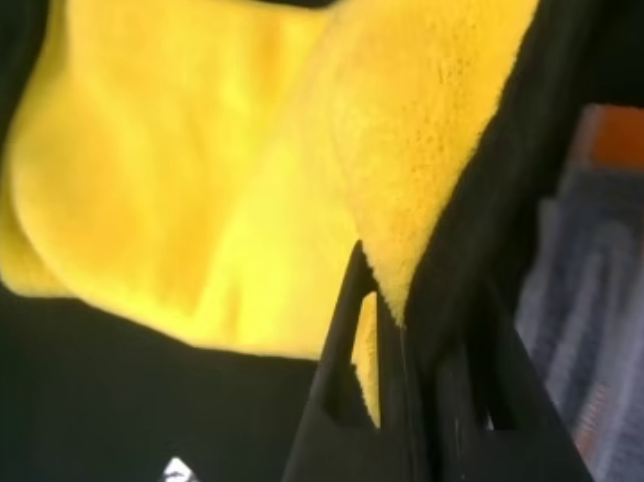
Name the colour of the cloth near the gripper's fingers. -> The cloth is bright yellow.
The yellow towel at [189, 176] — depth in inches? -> 10.1 inches
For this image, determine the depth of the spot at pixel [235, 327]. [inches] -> 9.2 inches
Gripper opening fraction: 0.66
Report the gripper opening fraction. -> The gripper opening fraction is 0.66.
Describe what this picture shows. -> A dark gripper is at a fuzzy yellow cloth over a dark surface, with a greyish item with an orange part at the right edge.
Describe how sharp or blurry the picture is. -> The picture is rather soft and blurry overall.
